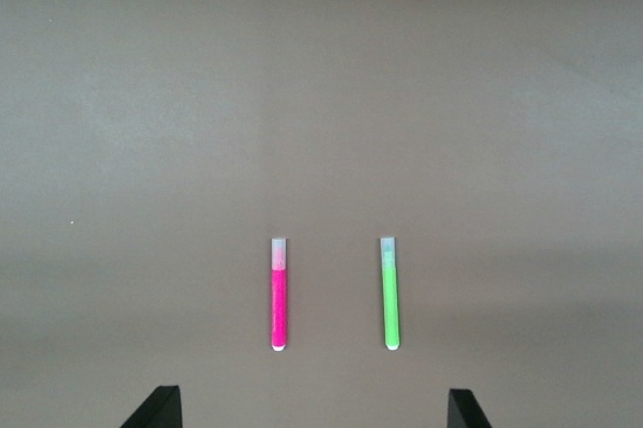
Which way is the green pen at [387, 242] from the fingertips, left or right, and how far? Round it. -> Right 2 inches
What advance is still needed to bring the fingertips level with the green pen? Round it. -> 14 inches
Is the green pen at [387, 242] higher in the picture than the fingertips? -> Yes
